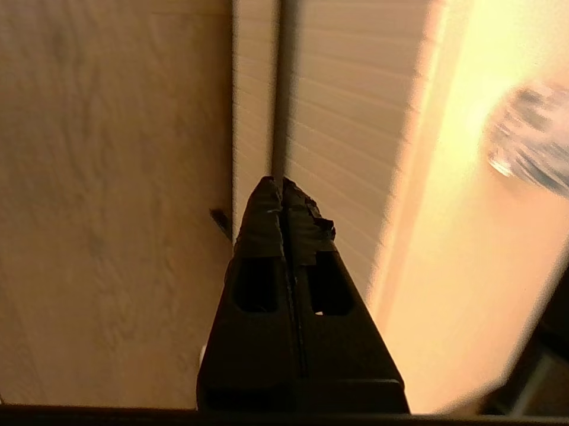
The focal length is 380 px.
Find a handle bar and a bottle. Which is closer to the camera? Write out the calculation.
Handle bar: at (281, 89), depth: about 38.7 cm
Bottle: at (556, 148), depth: about 24.7 cm
Compare the depths: 24.7 < 38.7
Closer to the camera: bottle
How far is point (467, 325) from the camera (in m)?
0.41
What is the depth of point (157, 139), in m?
0.63
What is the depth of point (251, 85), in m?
0.47
